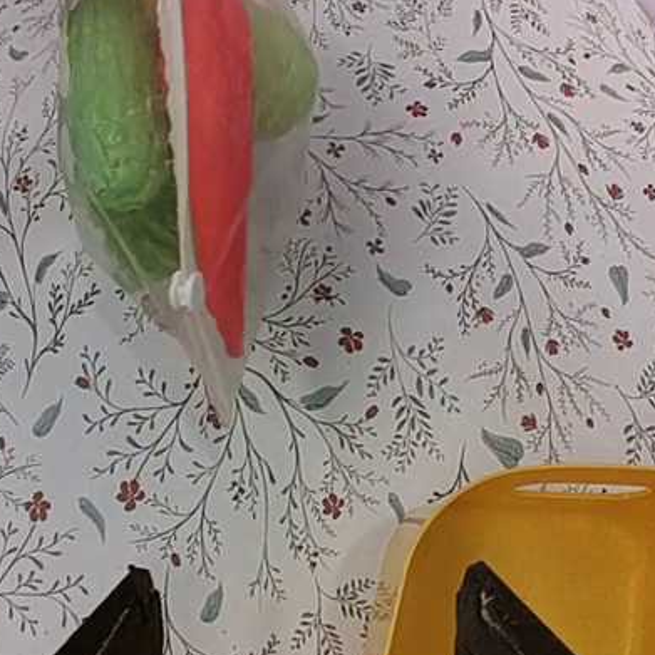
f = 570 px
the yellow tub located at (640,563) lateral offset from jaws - right by 22.2 centimetres
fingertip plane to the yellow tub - 13.5 centimetres
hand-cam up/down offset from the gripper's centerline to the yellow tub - down by 19.5 centimetres
